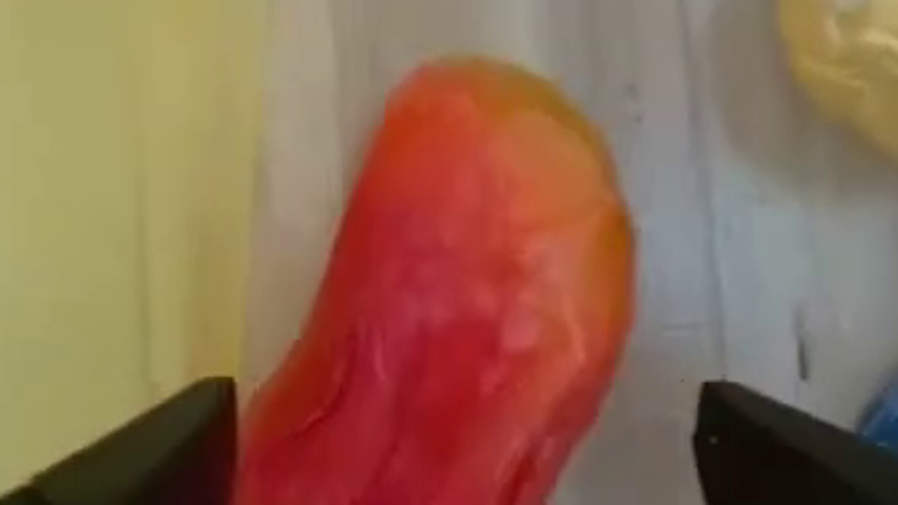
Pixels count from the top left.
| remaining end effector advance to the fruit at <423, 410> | 0.017 m |
